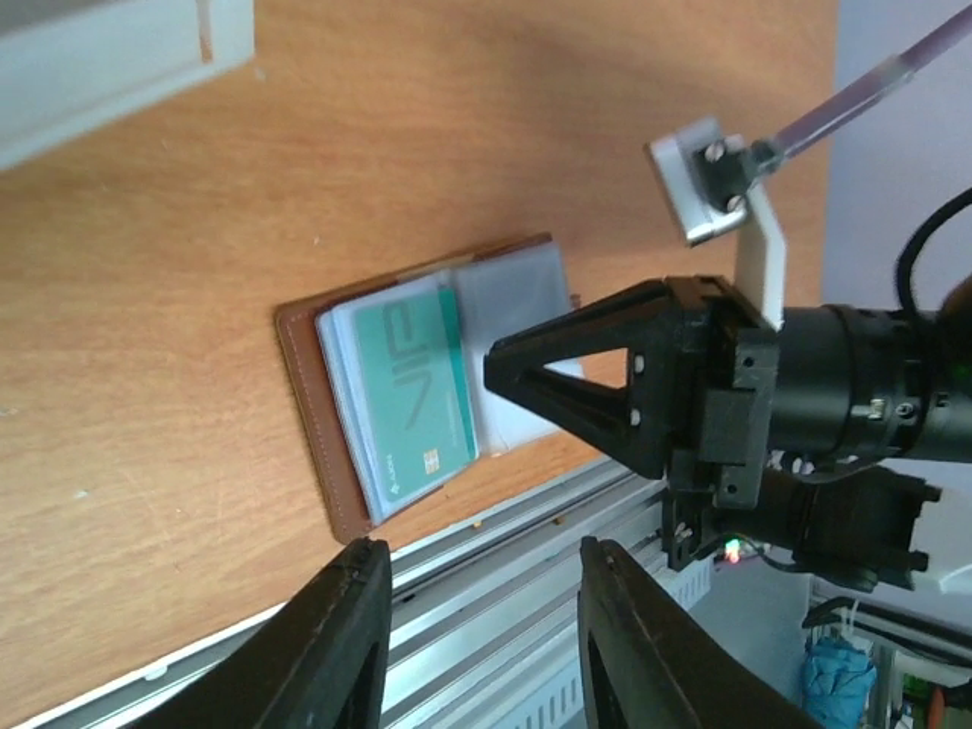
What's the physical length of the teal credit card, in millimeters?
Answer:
86 mm.
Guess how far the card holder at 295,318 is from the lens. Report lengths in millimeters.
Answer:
224 mm.
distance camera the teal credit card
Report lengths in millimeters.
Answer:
257 mm.
